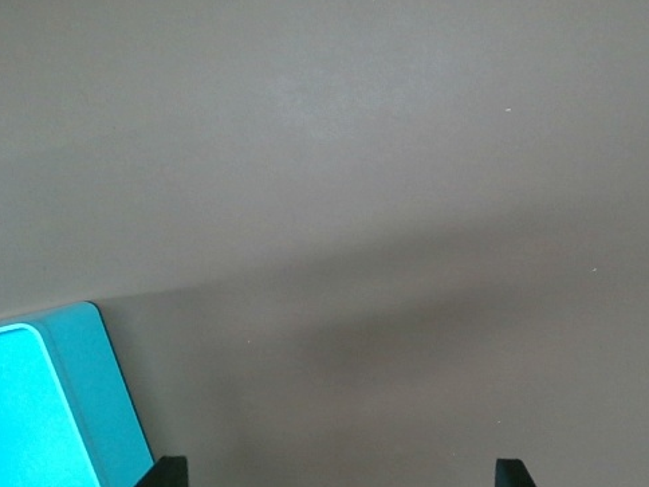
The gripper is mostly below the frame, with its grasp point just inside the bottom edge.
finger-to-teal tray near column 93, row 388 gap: 0.382 m
